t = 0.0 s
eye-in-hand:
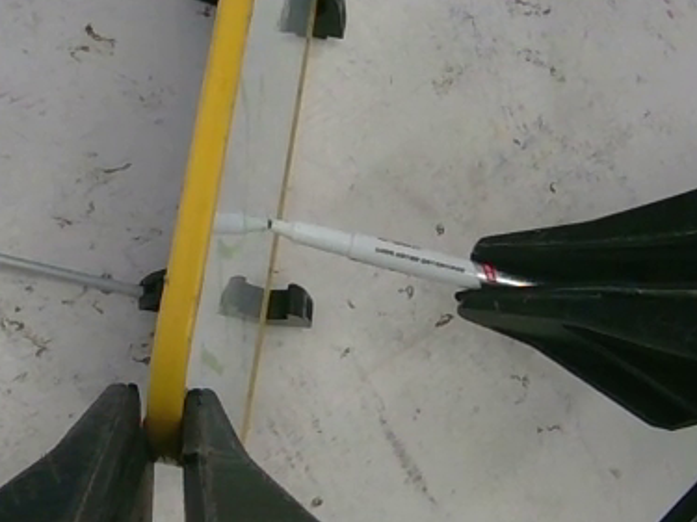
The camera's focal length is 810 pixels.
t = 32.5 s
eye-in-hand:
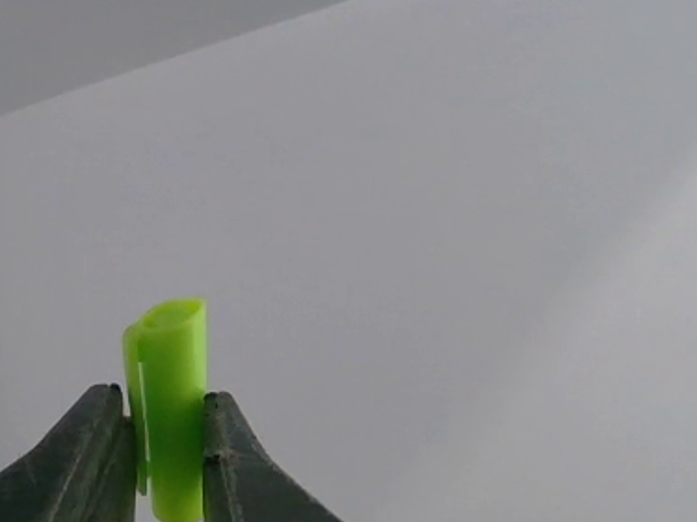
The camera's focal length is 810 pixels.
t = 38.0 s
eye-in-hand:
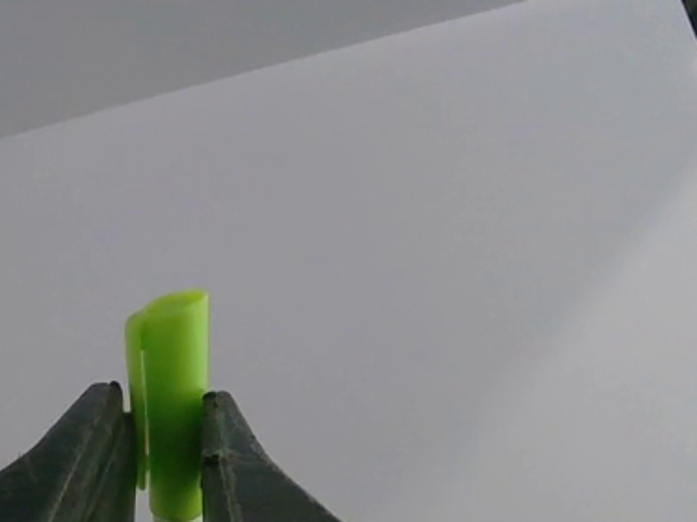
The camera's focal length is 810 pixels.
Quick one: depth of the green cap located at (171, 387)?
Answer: 134 mm
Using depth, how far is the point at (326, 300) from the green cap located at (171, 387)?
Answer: 718 mm
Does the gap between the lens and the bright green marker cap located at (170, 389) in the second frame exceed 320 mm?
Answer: Nope
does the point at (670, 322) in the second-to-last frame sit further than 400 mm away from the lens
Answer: Yep
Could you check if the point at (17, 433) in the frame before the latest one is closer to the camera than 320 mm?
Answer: Nope
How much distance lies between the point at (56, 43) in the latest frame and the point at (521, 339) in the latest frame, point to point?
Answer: 550 mm
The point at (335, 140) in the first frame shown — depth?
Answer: 393 mm
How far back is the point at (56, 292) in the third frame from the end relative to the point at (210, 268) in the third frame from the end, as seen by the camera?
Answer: 175 mm
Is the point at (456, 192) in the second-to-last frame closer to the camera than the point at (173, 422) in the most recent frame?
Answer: Nope
